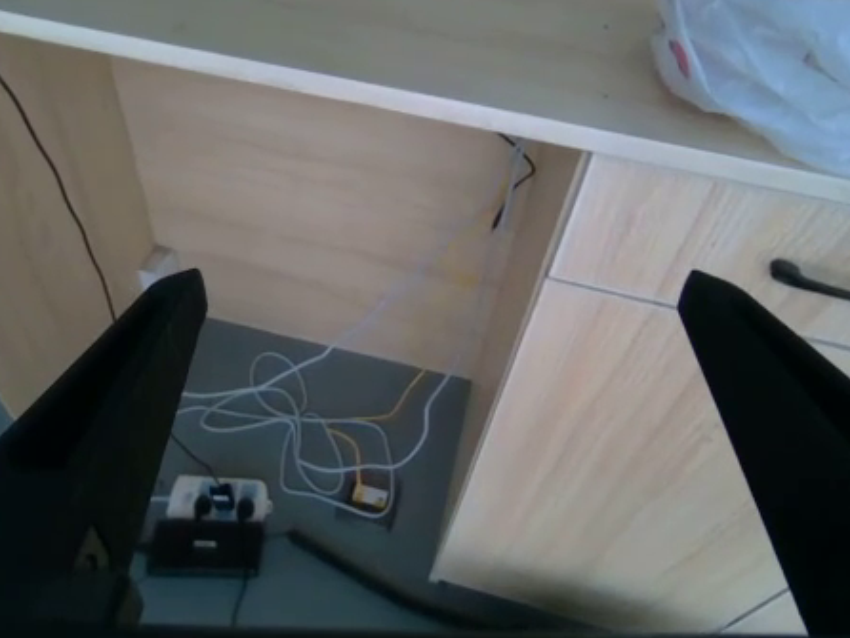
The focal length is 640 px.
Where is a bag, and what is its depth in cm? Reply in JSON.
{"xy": [801, 56], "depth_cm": 34.9}
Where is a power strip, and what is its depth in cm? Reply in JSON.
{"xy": [195, 496], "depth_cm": 119.0}
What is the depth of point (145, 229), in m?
1.27
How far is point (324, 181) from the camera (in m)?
1.12
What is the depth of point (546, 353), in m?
0.63
